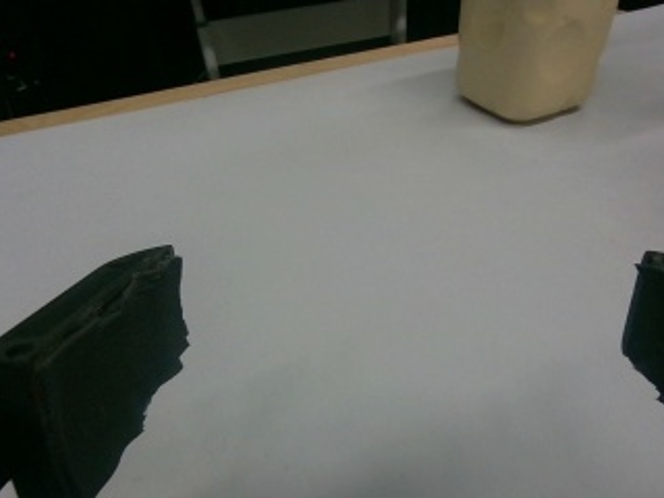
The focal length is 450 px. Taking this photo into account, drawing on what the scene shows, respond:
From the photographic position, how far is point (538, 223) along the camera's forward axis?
0.232 m

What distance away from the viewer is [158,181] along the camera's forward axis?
0.297m

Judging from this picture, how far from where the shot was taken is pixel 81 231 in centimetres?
26.0

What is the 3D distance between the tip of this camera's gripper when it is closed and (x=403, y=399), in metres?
0.069

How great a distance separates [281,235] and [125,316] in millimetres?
173

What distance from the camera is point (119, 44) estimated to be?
149.6 cm

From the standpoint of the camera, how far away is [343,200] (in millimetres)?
264

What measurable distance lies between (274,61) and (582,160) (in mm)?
1639

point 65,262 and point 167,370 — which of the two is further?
point 65,262

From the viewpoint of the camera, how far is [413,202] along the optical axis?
0.839ft

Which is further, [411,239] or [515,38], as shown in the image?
[515,38]

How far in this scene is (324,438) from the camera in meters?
0.154

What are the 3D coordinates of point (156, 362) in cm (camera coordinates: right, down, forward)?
(-2.9, 1.9, 7.8)

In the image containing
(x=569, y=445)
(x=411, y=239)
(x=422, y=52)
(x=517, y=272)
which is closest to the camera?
(x=569, y=445)

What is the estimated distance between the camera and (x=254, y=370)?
0.585 ft

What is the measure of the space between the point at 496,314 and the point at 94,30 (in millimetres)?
1685

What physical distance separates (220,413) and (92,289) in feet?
0.358

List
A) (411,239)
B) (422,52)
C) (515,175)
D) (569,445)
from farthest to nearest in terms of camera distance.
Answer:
(422,52), (515,175), (411,239), (569,445)

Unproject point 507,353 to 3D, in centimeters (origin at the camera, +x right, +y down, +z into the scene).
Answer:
(6.9, 4.1, 17.3)

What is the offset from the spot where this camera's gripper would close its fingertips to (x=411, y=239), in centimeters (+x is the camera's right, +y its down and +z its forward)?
(2.5, -1.2, 11.8)

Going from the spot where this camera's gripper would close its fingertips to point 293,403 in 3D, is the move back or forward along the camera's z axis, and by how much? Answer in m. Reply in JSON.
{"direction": "forward", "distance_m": 0.053}

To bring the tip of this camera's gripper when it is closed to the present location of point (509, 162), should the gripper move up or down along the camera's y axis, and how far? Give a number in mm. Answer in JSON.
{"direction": "up", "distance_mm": 63}

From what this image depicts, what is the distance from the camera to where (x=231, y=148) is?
325mm

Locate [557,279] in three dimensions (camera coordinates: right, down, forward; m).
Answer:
(0.104, 0.014, 0.201)

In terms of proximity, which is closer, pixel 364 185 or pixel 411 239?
pixel 411 239

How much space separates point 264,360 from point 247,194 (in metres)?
0.125

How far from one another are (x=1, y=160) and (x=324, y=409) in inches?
12.38
